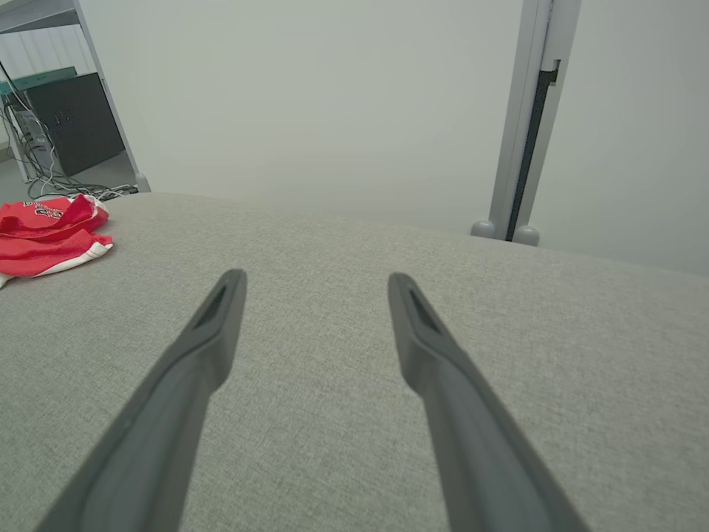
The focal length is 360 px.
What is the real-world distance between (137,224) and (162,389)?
0.469 meters

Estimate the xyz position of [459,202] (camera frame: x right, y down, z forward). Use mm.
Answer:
(185, -116, 661)

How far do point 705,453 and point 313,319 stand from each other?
0.237 metres

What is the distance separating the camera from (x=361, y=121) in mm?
655

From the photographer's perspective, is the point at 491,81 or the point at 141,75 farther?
the point at 141,75

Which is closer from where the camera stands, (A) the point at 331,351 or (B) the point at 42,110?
(A) the point at 331,351

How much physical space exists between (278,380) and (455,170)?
51.8 centimetres

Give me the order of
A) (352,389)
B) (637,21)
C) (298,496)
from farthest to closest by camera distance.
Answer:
(637,21)
(352,389)
(298,496)

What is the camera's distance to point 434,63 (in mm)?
559

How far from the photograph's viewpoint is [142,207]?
0.521 m

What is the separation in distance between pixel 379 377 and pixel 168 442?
18.6cm

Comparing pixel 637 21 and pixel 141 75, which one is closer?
pixel 637 21

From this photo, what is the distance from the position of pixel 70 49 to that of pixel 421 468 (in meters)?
3.520

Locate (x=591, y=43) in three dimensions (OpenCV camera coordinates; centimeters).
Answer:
(30.6, -28.8, 47.4)

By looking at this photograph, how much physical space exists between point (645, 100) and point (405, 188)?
1.167 ft

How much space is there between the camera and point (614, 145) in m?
0.525

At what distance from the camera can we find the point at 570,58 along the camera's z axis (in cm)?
49.1

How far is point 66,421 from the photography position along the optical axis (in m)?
0.215

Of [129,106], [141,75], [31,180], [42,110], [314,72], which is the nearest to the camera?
[314,72]

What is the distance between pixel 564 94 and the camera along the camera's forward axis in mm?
517

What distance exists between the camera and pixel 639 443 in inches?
7.72

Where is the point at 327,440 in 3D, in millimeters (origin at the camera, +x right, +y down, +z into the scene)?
(-15, 98, 201)

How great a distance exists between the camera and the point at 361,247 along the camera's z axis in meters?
0.378
